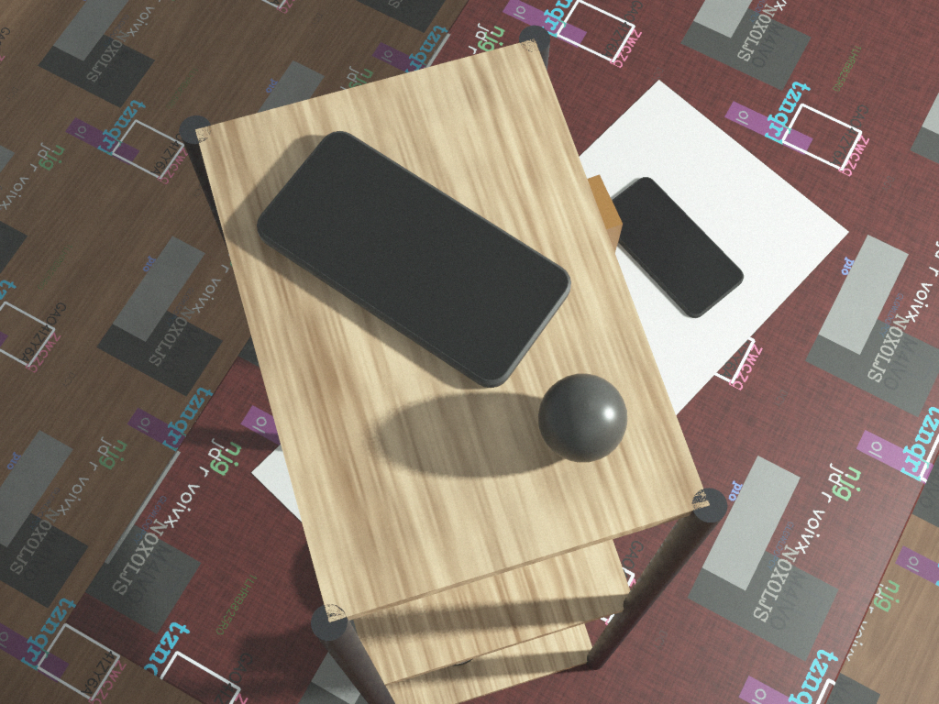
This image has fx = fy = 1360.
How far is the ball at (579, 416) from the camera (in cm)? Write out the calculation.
Physical span ≈ 4.2 cm
Edges: (542, 398), (622, 437)
Span in the image = sqrt((622 - 542)^2 + (437 - 398)^2) = 89 px
Distance = focal length * physical span / span in the image = 1360 * 4.2 / 89 = 64.2 cm
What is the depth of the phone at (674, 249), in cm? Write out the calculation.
Physical span ≈ 15.2 cm
Edges: (620, 193), (721, 299)
Span in the image = sqrt((721 - 620)^2 + (299 - 193)^2) = 146 px
Distance = focal length * physical span / span in the image = 1360 * 15.2 / 146 = 141.6 cm
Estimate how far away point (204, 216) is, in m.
2.28
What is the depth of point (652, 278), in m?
1.38
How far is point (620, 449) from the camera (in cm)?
66.7
